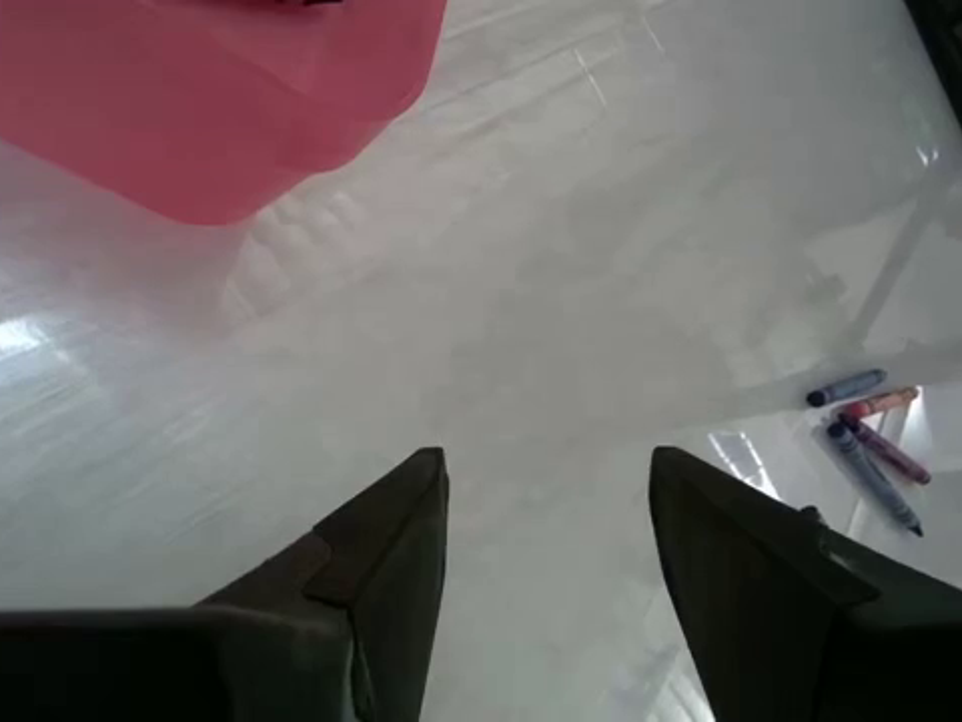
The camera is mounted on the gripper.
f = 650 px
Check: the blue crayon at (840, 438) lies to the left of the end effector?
Nope
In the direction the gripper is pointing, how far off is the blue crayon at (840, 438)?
The remaining forward travel before the fingers are even with the blue crayon at (840, 438) is 8.6 inches.
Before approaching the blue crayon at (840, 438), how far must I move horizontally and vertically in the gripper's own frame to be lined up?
The alignment correction needed for the blue crayon at (840, 438) in gripper coordinates is 7.0 inches to the right and 3.9 inches down.
